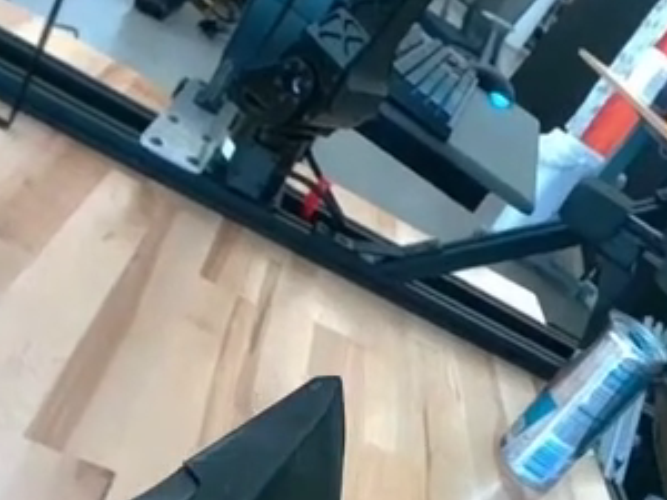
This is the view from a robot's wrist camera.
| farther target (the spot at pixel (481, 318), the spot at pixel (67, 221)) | The spot at pixel (481, 318) |
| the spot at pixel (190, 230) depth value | 55.2 cm |
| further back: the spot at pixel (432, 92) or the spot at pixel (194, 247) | The spot at pixel (432, 92) |
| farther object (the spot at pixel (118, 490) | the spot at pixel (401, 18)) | The spot at pixel (401, 18) |
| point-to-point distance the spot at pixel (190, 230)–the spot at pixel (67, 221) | 9.2 cm |
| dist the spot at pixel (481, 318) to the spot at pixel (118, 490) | 38.9 cm |
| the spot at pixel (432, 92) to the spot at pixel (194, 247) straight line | 48.7 cm |
